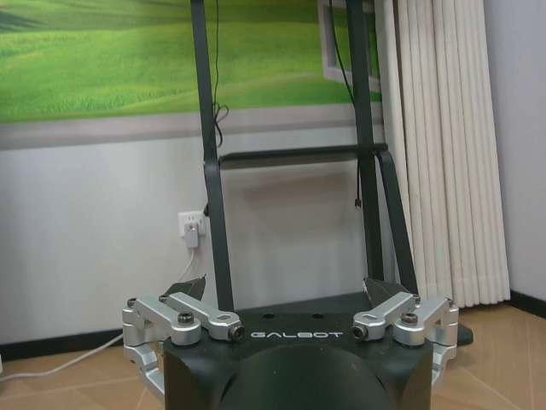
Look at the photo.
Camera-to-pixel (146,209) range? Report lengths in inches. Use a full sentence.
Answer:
Measured from the camera, pixel (146,209) is 44.8 inches away.
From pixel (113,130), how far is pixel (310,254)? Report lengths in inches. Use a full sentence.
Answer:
distance from pixel (113,130) to pixel (310,254) is roughly 31.8 inches
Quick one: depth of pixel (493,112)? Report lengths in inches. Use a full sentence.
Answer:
Looking through the camera, pixel (493,112) is about 45.7 inches away.
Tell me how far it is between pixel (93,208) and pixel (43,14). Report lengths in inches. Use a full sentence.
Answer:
The Euclidean distance from pixel (93,208) to pixel (43,14) measures 25.4 inches.
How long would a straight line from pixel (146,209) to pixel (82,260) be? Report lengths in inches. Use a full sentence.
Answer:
Going straight from pixel (146,209) to pixel (82,260) covers 10.6 inches.
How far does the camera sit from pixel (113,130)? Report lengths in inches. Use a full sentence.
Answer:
The image puts pixel (113,130) at a depth of 43.9 inches.
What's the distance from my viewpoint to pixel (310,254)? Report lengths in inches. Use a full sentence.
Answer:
From the look of it, pixel (310,254) is 48.1 inches from the camera.
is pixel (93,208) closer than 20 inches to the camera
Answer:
no
